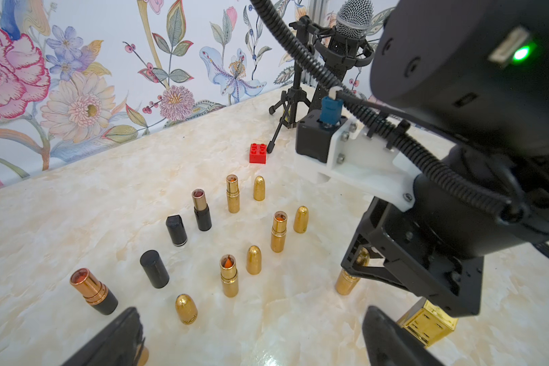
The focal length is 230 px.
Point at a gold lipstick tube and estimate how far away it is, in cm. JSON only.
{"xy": [232, 178], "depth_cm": 32.9}
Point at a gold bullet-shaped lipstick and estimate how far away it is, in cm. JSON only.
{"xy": [227, 262], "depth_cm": 23.8}
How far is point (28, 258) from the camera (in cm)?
30.2
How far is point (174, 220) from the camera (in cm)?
29.5
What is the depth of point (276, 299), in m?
0.266
